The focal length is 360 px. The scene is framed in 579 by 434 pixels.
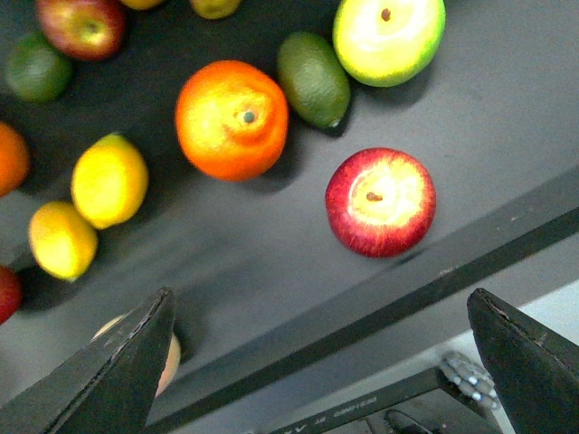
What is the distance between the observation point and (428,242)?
293 millimetres

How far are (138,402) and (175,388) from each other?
32.2 cm

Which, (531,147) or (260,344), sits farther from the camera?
(260,344)

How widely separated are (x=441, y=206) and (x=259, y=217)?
0.519 feet

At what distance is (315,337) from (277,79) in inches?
9.30

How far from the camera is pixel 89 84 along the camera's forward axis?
391 millimetres

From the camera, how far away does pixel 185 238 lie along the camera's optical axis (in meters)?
0.358

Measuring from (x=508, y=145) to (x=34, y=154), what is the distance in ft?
1.593

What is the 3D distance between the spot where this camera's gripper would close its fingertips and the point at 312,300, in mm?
227

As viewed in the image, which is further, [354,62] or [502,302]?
[354,62]

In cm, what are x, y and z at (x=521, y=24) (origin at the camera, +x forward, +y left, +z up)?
(27.9, -18.2, 15.4)

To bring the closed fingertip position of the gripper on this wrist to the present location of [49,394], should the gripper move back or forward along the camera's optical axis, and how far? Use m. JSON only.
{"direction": "back", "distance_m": 0.039}

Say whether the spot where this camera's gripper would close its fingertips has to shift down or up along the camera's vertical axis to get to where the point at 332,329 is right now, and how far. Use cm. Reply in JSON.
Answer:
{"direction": "down", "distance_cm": 7.3}

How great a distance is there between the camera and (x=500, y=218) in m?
0.281

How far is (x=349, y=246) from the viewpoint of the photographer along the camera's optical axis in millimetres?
273

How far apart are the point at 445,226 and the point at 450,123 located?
0.084 m

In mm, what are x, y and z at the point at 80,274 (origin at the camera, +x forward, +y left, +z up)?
(393, 229, -58)

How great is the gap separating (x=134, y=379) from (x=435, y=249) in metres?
0.263

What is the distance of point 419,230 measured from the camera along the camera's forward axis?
0.829ft

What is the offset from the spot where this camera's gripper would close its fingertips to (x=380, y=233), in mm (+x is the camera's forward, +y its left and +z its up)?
(154, -57, 14)

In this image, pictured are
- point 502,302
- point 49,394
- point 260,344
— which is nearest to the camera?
point 49,394

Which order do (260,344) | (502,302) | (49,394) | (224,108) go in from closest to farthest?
(49,394)
(502,302)
(224,108)
(260,344)

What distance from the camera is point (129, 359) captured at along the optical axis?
0.075 m

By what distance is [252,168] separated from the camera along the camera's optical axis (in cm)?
27.2

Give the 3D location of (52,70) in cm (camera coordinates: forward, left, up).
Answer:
(37.0, 24.6, 15.6)

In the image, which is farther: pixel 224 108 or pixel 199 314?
pixel 199 314

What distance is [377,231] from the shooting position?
255 millimetres
